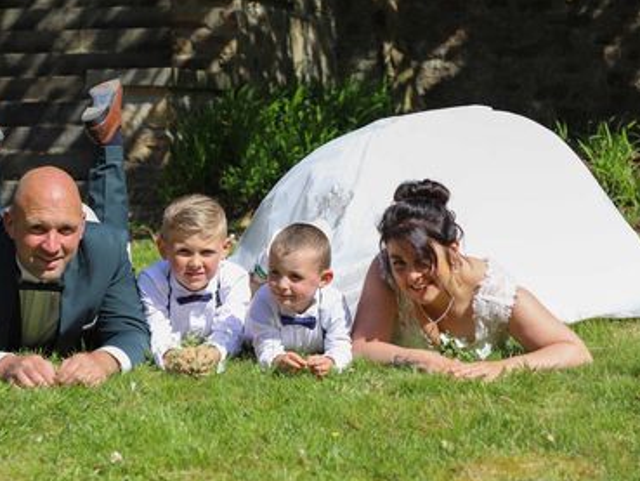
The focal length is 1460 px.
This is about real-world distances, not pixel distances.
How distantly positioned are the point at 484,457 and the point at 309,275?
1.81m

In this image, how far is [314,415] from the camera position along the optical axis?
5326 millimetres

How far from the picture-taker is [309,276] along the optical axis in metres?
6.39

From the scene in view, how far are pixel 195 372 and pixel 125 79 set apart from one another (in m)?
7.59

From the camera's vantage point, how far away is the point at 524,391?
5.67 m

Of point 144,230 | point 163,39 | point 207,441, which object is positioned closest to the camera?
point 207,441

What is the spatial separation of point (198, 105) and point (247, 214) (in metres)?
1.91

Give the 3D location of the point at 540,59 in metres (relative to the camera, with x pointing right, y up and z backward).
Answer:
(2.45, 2.01, -16.22)

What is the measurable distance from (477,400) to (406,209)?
3.74 ft

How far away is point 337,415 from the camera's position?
5.29 metres

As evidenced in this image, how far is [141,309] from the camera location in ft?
21.6

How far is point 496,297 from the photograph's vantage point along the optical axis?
6433 millimetres

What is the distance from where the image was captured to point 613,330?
7355mm

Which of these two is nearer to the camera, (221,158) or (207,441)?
(207,441)

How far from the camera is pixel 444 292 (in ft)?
21.4

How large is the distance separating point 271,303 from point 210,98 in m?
7.70

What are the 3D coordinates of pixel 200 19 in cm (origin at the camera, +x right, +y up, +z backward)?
(-118, 217, -1431)

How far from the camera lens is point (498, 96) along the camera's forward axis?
1642 centimetres

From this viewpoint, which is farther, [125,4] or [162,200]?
[125,4]

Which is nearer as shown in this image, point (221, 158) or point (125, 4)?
point (221, 158)

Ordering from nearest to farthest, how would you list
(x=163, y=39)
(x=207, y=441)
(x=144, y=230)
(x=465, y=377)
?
(x=207, y=441), (x=465, y=377), (x=144, y=230), (x=163, y=39)

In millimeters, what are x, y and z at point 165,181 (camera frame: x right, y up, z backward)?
(-1355, 517, -12754)

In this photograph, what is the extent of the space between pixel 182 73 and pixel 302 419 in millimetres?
8685
